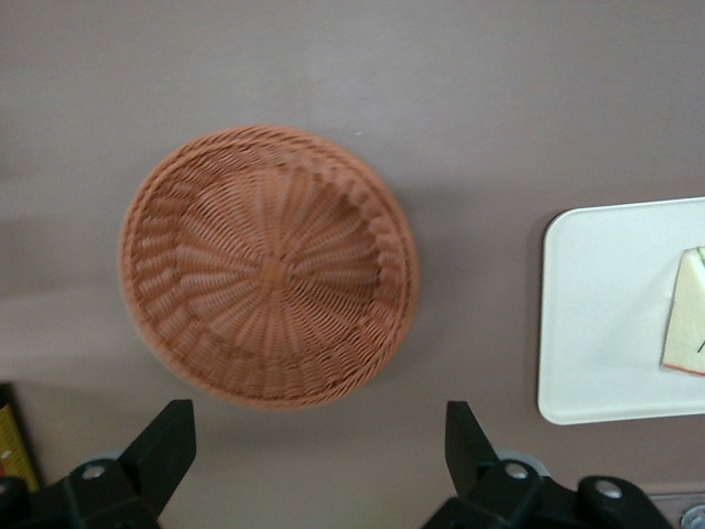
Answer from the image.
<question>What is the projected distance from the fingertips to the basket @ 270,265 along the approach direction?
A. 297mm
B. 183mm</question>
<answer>A</answer>
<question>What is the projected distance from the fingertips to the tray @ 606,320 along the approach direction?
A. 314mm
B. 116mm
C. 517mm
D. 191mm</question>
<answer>A</answer>
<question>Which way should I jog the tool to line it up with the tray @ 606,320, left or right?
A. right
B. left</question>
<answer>A</answer>
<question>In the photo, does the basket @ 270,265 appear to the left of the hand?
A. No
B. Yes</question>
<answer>B</answer>
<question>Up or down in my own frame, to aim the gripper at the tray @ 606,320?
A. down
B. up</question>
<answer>A</answer>
